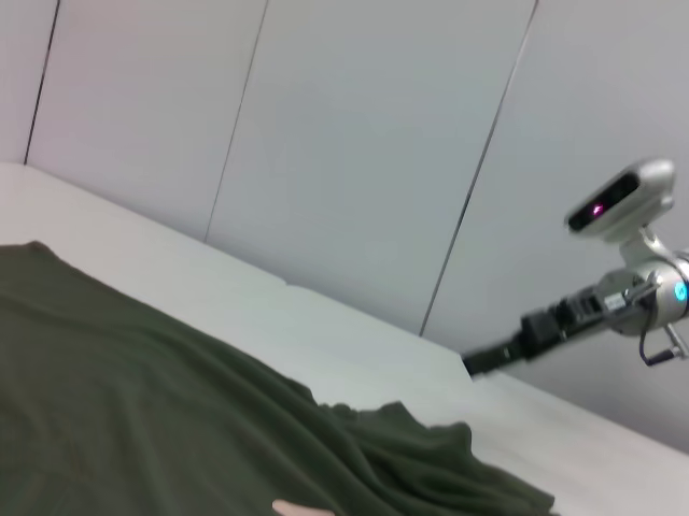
- Tell me how far into the scene the surface at column 605, row 180 sits, measured from the camera. A rough figure will do. Tell me briefly.
- The camera sees the surface at column 605, row 180 at a depth of 809 millimeters.
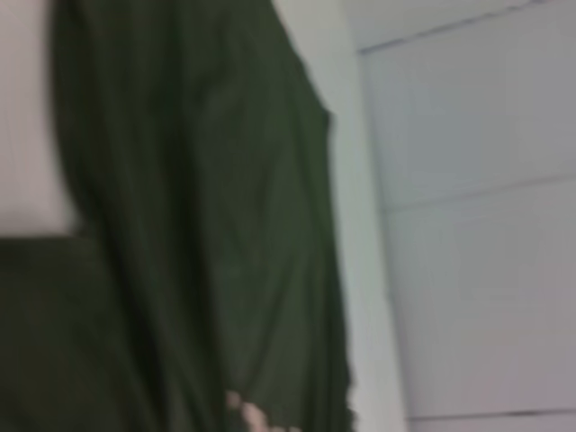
- Tell me how far into the scene the surface at column 309, row 346 sits, measured from the camera. A rough figure will do. Tell me briefly.
- The camera sees the surface at column 309, row 346 at a depth of 509 millimeters.
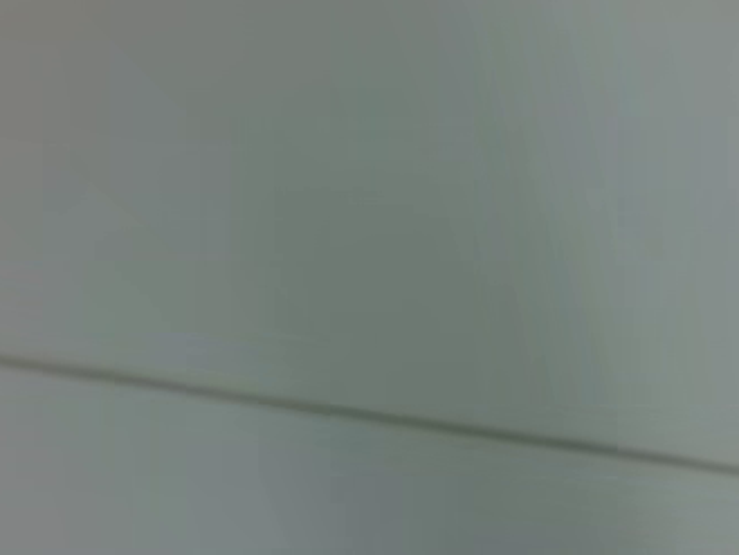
- Tell me how far into the scene the surface at column 212, row 268 sits, measured from the camera. A rough figure will do. Tell me briefly.
- The camera sees the surface at column 212, row 268 at a depth of 362 millimeters.
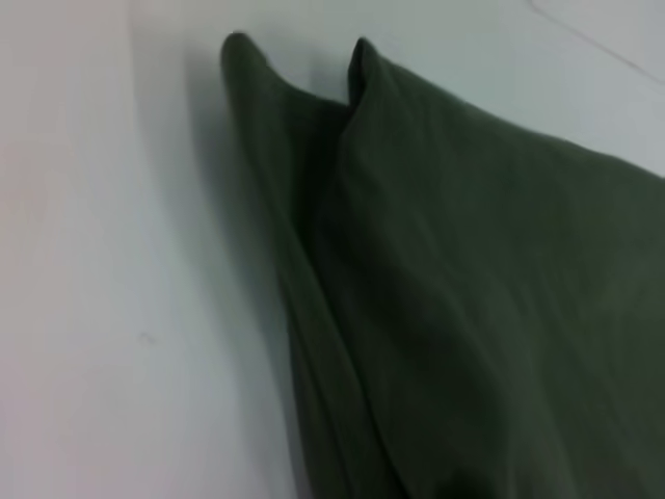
- Tell me how far into the scene the surface at column 48, row 31 sits, measured from the camera. A rough figure will do. Tell me briefly.
- The camera sees the surface at column 48, row 31 at a depth of 195 millimeters.
